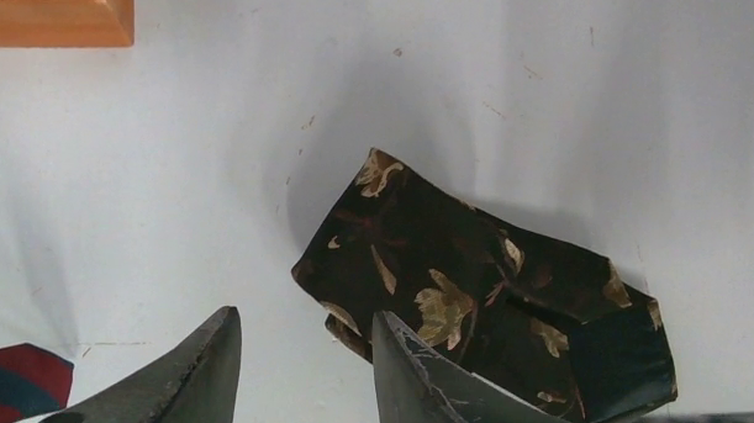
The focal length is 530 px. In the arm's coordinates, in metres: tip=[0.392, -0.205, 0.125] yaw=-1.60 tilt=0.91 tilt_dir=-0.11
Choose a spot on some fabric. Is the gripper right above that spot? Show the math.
Fabric: pixel (543, 350)
Where the gripper would land: (282, 301)
Error right in the picture ~ 0.129 m
Error up in the picture ~ -0.025 m
Picture right, in the arm's axes = (cos(yaw), sin(yaw)) = (cos(-1.60), sin(-1.60)) = (-0.029, -1.000)
Picture up, in the arm's axes = (-sin(yaw), cos(yaw)) = (1.000, -0.029)
Move = error right * picture right + error up * picture up = 0.129 * (-0.029, -1.000) + (-0.025) * (1.000, -0.029) = (-0.029, -0.128) m
New position = tip + move = (0.392, -0.205) + (-0.029, -0.128) = (0.363, -0.333) m
Length of the move = sqrt((-0.029)**2 + (-0.128)**2) = 0.131 m
Lined up (within 0.02 m)? 0.131 >= 0.02, so no
